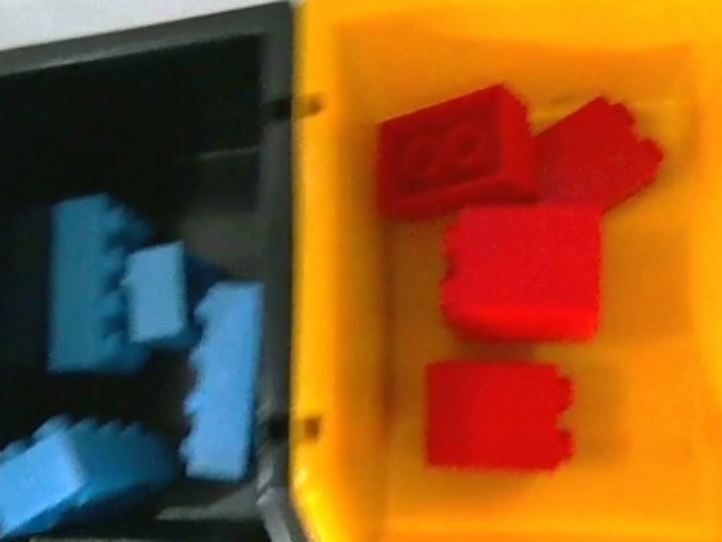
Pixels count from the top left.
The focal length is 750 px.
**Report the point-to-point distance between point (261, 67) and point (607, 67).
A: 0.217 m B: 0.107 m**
B

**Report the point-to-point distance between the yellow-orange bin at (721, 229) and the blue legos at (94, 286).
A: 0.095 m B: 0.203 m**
B

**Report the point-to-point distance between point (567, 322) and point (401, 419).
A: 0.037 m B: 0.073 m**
B

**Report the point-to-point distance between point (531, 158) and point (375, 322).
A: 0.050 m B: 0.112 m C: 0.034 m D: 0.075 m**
D

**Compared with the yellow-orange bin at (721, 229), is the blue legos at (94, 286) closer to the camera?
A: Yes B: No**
B

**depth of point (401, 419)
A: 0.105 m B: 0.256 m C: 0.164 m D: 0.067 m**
B

